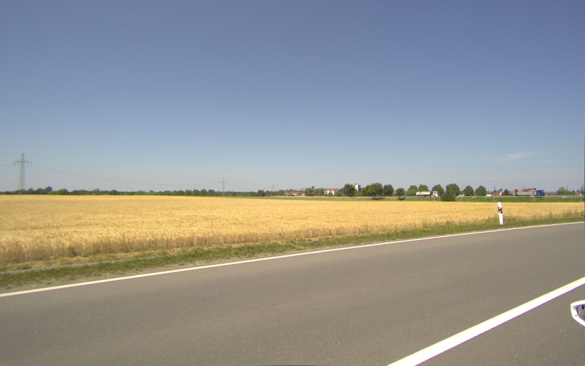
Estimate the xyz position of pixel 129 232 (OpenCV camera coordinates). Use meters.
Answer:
(-6.68, 1.82, 12.09)

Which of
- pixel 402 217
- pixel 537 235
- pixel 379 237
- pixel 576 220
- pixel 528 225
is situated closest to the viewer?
pixel 379 237

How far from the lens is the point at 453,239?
848cm

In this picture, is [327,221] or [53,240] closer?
[53,240]

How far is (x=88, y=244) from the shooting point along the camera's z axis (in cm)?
1107

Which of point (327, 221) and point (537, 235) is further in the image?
point (327, 221)

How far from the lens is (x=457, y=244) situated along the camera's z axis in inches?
307

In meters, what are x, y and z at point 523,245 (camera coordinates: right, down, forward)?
(5.89, 1.49, 7.74)

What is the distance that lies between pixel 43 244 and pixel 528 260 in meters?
14.1

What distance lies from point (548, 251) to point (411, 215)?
1644 centimetres

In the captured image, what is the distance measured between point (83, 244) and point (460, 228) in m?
13.8

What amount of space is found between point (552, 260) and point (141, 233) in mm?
13028

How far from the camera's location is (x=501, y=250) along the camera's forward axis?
7.07 meters

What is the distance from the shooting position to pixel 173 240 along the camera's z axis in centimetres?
1287

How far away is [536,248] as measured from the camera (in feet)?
24.4

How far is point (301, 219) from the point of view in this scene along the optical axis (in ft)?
60.1

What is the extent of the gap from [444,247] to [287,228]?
948 cm

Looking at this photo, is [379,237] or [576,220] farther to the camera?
[576,220]

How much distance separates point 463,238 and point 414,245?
226 cm

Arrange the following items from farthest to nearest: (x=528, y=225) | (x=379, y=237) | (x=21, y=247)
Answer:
(x=528, y=225) > (x=21, y=247) > (x=379, y=237)

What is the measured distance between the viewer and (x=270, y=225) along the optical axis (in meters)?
15.6

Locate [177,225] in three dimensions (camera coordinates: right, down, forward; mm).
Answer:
(-5416, 1775, 13814)

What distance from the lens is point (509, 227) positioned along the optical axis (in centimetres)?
1127
